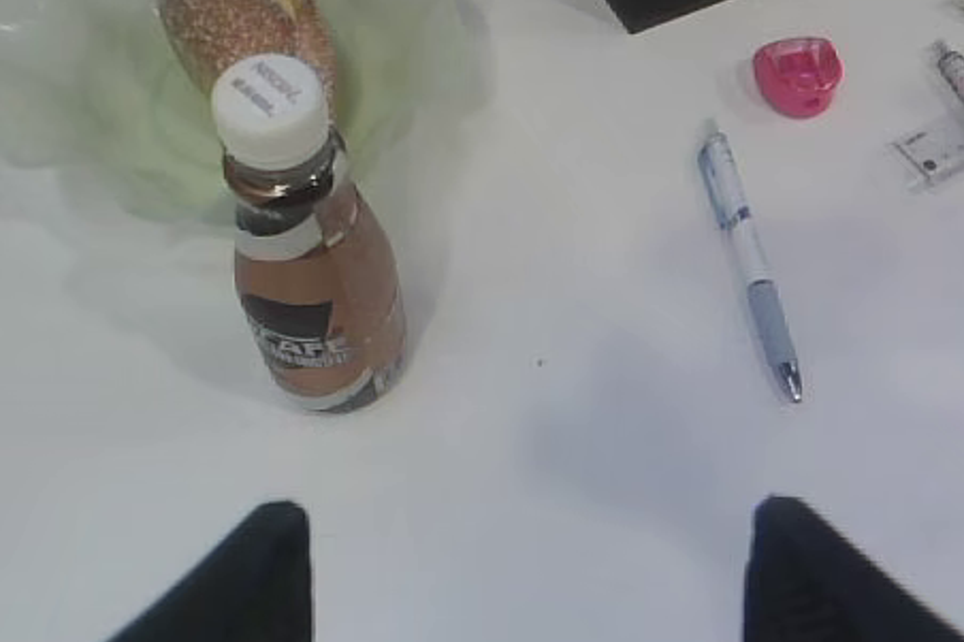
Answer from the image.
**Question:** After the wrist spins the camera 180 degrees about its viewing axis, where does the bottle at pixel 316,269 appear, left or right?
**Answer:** right

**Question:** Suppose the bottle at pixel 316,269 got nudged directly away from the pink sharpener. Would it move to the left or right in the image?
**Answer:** left

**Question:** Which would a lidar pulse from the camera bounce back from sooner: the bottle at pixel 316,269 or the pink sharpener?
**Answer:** the bottle

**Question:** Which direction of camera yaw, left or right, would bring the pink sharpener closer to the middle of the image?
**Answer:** right

